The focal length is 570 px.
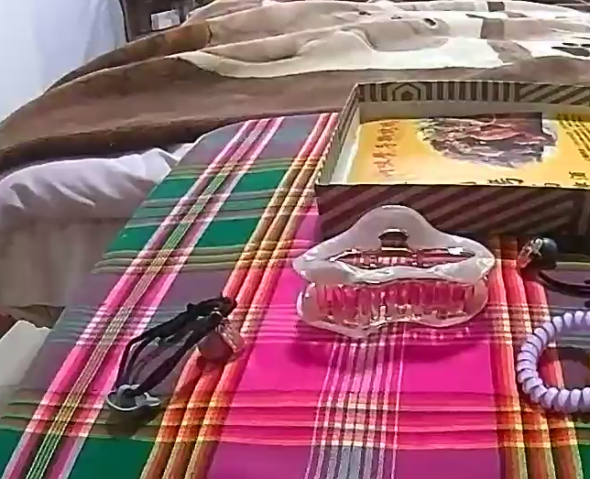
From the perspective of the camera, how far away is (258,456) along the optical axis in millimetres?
207

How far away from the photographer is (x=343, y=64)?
88.0cm

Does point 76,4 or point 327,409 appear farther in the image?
point 76,4

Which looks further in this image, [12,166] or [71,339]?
[12,166]

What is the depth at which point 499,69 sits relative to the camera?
0.798 metres

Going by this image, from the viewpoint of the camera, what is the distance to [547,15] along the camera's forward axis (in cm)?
143.0

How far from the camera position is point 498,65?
0.844 meters

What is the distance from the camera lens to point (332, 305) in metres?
0.259

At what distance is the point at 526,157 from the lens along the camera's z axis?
402mm

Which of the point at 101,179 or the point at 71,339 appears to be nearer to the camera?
the point at 71,339

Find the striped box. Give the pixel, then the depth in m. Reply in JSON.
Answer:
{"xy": [563, 212], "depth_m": 0.300}

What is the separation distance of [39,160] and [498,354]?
0.601 metres

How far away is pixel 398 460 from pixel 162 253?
224 millimetres

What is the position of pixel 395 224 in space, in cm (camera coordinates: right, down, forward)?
(4.8, -0.7, 27.1)

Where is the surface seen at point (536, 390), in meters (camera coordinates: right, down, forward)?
(0.096, 0.059, 0.203)

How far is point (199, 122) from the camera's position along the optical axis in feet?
2.154

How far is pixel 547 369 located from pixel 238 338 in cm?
14.3

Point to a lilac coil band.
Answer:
[578, 361]

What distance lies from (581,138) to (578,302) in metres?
0.236
